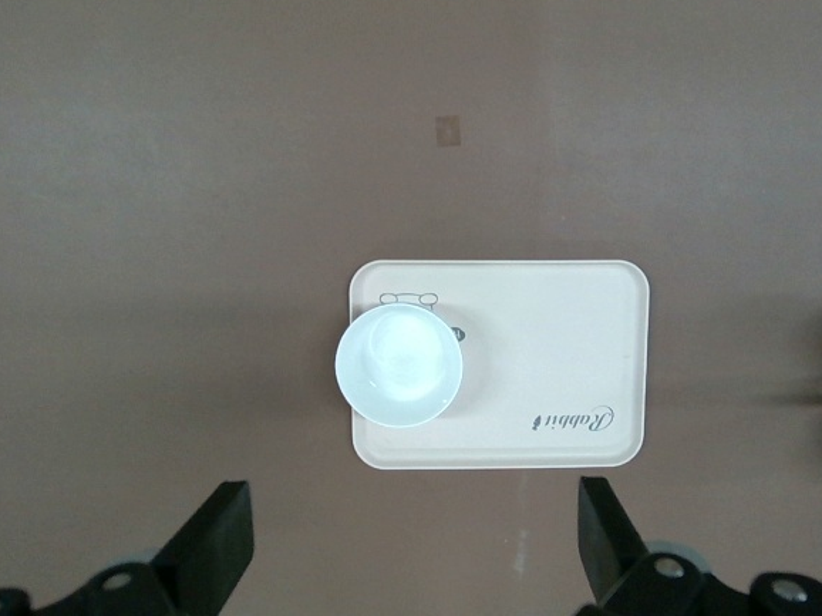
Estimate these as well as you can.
If you counted objects on each side of the photo's vertical midline, which side's count, left or right, would include the cream tray at (562, 346)? Answer: right
If this photo were cropped to just its left half, would most of the cream tray at (562, 346) survive the crop? Answer: no
